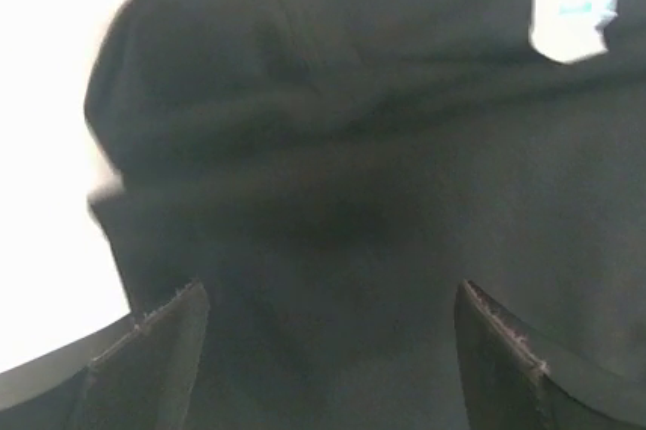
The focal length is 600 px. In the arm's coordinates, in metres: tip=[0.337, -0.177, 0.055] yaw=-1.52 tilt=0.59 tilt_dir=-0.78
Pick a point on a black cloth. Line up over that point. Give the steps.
Black cloth: at (335, 125)
Going straight down, the gripper lands at: (278, 228)
Offset right in the picture ≈ 0.020 m
Offset up in the picture ≈ 0.029 m
Picture right, in the arm's axes = (cos(yaw), sin(yaw)) = (cos(-1.52), sin(-1.52)) = (0.051, -0.999)
Picture up, in the arm's axes = (-sin(yaw), cos(yaw)) = (0.999, 0.051)
Move = offset right × picture right + offset up × picture up = 0.020 × (0.051, -0.999) + 0.029 × (0.999, 0.051) = (0.030, -0.019) m
Target = tip + move = (0.337, -0.177) + (0.030, -0.019) = (0.367, -0.196) m
Distance to move = √(0.030² + (-0.019)²) = 0.036 m
Lined up before moving (within 0.02 m)? 0.036 ≥ 0.02, so no
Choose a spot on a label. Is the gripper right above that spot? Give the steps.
Label: at (572, 5)
Going straight down, the gripper lands at: (278, 228)
Offset right in the picture ≈ 0.104 m
Offset up in the picture ≈ 0.058 m
Picture right, in the arm's axes = (cos(yaw), sin(yaw)) = (cos(-1.52), sin(-1.52)) = (0.051, -0.999)
Picture up, in the arm's axes = (-sin(yaw), cos(yaw)) = (0.999, 0.051)
Move = offset right × picture right + offset up × picture up = 0.104 × (0.051, -0.999) + 0.058 × (0.999, 0.051) = (0.063, -0.101) m
Target = tip + move = (0.337, -0.177) + (0.063, -0.101) = (0.400, -0.278) m
Distance to move = √(0.063² + (-0.101)²) = 0.119 m
Lined up (within 0.02 m)? 0.119 ≥ 0.02, so no
